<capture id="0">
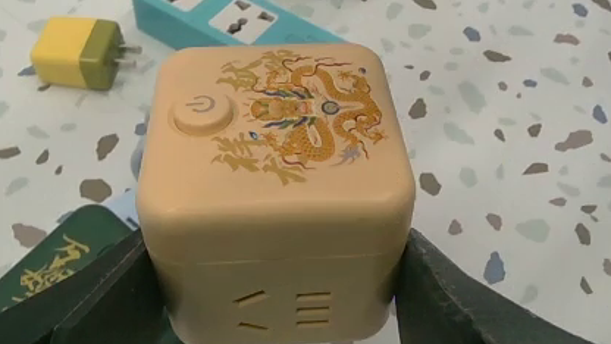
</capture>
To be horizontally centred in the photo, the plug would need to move right.
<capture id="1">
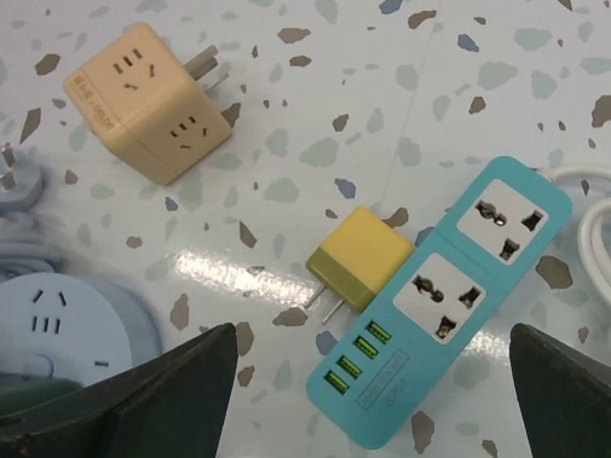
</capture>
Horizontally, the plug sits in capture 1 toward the left.
